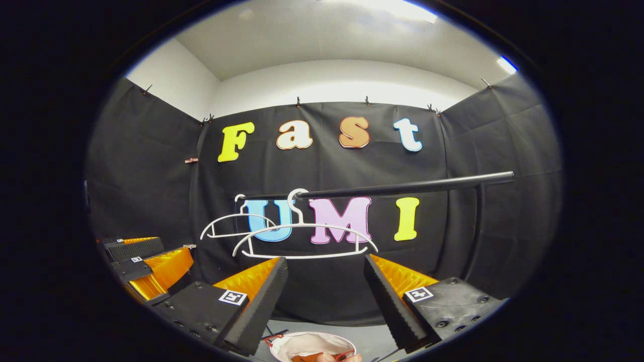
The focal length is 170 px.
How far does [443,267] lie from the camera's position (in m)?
0.738

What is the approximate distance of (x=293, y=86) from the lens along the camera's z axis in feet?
4.234

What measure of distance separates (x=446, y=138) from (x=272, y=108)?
4.568ft

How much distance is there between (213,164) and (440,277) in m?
1.854

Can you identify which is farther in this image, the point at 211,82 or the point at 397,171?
the point at 211,82

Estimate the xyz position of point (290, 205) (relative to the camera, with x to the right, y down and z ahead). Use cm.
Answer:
(-7.6, 5.3, 36.4)

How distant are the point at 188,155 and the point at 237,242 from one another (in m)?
0.824

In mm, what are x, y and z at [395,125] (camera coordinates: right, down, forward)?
(520, -482, 1006)

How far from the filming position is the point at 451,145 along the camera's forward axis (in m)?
0.928

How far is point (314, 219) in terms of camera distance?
0.876 metres

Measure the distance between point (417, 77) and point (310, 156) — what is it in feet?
6.336

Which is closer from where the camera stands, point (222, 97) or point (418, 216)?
point (418, 216)

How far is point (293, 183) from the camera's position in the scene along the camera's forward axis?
92.2cm

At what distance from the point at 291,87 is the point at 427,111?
1303 millimetres

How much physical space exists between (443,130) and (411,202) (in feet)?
2.661

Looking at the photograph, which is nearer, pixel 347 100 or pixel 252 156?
pixel 252 156

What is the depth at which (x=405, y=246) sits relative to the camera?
823mm

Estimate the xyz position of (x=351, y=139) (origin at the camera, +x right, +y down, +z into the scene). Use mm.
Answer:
(182, -328, 977)

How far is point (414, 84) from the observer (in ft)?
4.318

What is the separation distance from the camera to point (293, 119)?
100.5 cm

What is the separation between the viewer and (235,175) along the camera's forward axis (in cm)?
92.0
